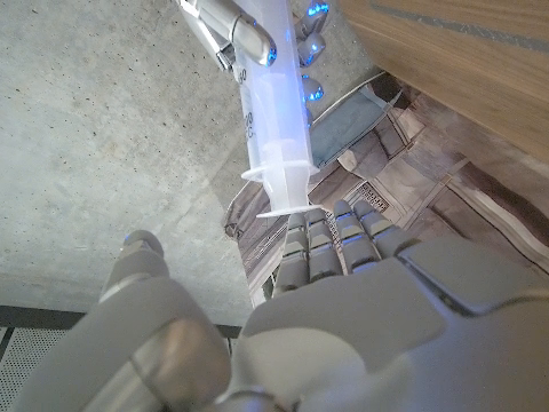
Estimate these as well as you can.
### From the camera, how far is the spot at (x=50, y=229), in m?
~0.957 m

### Is it the spot at (x=219, y=143) or the spot at (x=351, y=25) that's closer to the camera?
the spot at (x=351, y=25)

### Report the depth value at the spot at (x=145, y=37). In m, please.
~0.691 m

### What is the depth value of the spot at (x=37, y=182), in m?
~0.849 m

### Order the spot at (x=79, y=105) and the spot at (x=30, y=316) by distance to the camera: which is closest?
the spot at (x=79, y=105)

### Give me the direct distance from the spot at (x=219, y=143) to the spot at (x=145, y=37). In m, please.
~0.324 m

### Compute the norm of the vector from the spot at (x=30, y=316) to the spot at (x=351, y=25). In m, please.
~1.578 m

